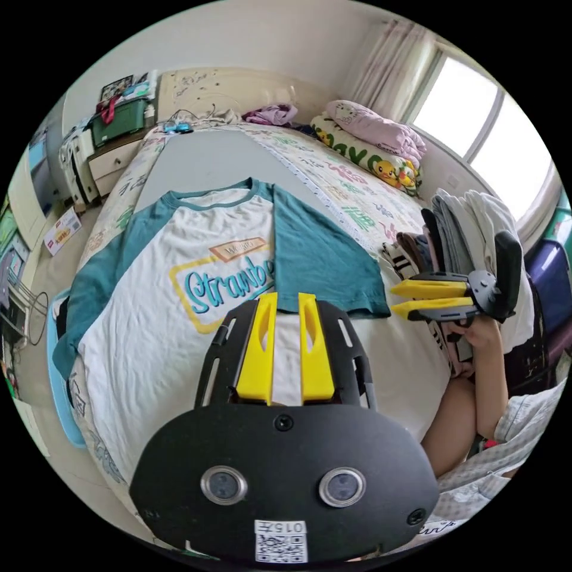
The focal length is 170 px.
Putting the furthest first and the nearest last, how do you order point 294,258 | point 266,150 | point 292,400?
point 266,150
point 294,258
point 292,400

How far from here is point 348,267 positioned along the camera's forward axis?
0.893 feet

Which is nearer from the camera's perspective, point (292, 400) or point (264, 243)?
point (292, 400)

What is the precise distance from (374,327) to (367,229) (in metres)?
0.287

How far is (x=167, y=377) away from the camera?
0.134 meters

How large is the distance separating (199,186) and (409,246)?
52.9cm

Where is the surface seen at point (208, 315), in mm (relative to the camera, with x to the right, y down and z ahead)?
(-93, 29, 182)

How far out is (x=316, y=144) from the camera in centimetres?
89.6

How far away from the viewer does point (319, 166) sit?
0.579 m

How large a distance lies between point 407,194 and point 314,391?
146.4 cm

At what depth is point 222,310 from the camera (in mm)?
190

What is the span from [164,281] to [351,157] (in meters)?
1.271

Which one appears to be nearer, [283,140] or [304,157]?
[304,157]

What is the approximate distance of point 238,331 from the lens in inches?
3.43

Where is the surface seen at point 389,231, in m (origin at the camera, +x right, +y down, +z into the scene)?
(0.313, -0.181, 0.435)

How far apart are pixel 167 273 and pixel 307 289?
7.78 inches

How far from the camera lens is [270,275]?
231mm

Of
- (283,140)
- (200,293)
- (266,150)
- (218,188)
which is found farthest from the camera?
(283,140)

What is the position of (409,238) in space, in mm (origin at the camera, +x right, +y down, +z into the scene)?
(301, -131, 337)

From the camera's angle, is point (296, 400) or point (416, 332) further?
point (416, 332)

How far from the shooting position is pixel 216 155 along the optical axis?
43.2 cm

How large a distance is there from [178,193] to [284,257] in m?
0.282

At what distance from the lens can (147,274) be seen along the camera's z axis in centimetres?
18.4
